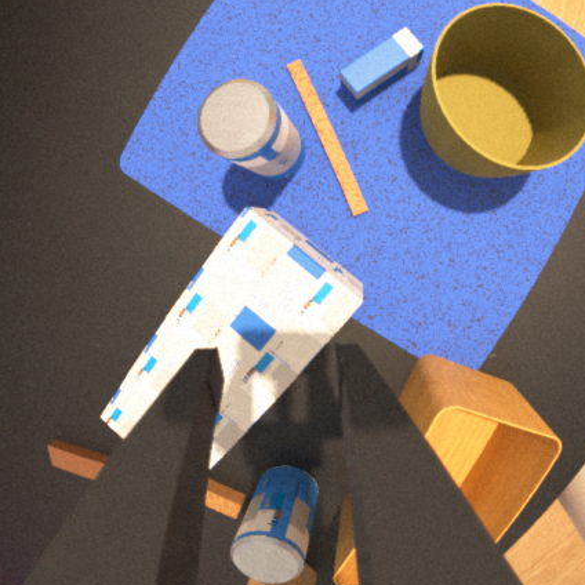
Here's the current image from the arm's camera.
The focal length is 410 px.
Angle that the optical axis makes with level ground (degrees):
76°
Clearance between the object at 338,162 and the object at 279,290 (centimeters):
4 cm
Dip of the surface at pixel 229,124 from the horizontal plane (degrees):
0°
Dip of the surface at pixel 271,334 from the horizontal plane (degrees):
0°
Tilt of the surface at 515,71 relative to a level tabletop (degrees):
82°
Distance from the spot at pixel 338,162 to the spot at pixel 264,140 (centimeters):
13 cm
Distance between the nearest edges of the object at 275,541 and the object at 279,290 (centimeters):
6 cm
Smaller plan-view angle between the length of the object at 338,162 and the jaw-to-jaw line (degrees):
69°
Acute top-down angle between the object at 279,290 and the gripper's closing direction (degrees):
49°
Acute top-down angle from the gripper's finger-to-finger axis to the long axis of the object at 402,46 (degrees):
34°
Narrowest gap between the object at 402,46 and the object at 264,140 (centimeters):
6 cm
